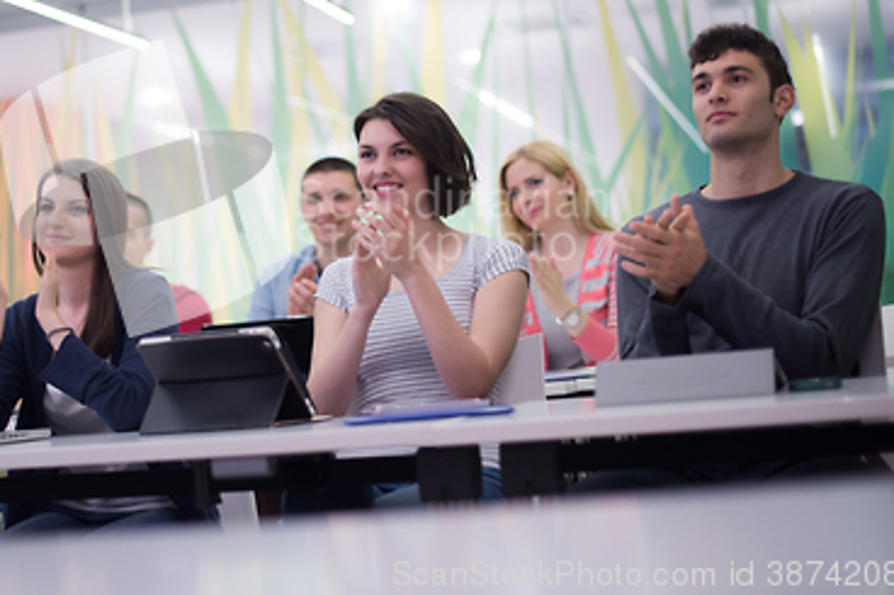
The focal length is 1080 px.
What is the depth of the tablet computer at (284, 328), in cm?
200.2
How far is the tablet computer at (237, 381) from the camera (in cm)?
164.4
